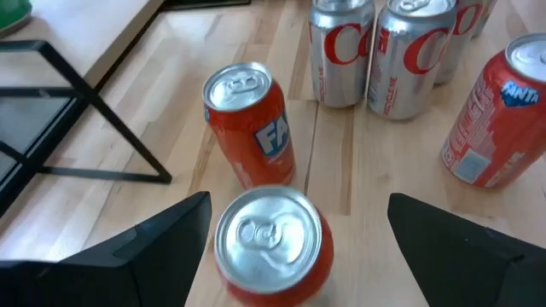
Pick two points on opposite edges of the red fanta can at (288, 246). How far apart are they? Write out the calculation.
Actual size ≈ 6.0 cm
Edge pixels: (214, 246), (333, 246)
Size in pixels = 333 - 214 = 119 px
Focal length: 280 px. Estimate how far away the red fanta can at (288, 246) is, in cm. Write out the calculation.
Distance from the camera = focal length * actual size / size in pixels = 280 * 6.0 / 119 = 14.1 cm
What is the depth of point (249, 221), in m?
0.144
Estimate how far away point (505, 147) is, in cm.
20.3
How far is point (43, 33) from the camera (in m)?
0.263
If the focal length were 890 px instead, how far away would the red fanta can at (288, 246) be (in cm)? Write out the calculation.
Distance from the camera = focal length * actual size / size in pixels = 890 * 6.0 / 119 = 44.9 cm
